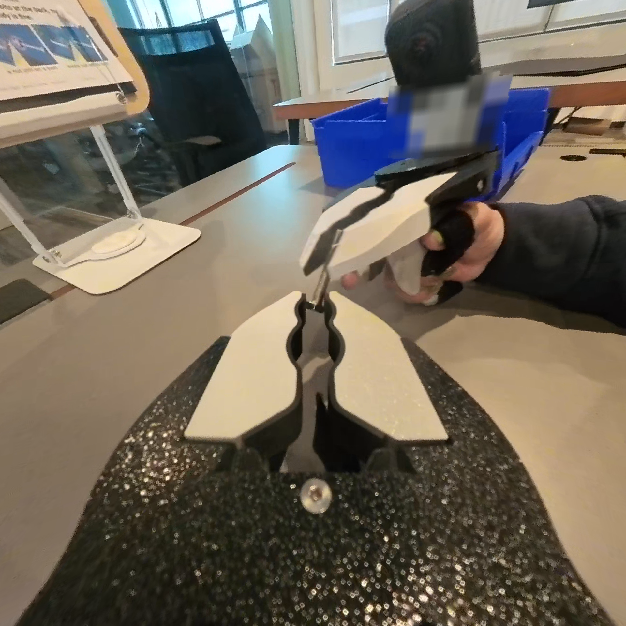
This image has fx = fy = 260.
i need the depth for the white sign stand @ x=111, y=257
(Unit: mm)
Maybe 377 mm.

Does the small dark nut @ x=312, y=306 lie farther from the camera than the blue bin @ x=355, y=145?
no

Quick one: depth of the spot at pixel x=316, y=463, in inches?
Its depth is about 6.2 in.

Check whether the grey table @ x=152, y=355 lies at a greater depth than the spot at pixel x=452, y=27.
yes

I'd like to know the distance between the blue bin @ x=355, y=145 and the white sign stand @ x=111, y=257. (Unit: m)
Looks like 0.396 m.

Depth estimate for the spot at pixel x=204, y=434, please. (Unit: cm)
Its depth is about 6.4 cm.

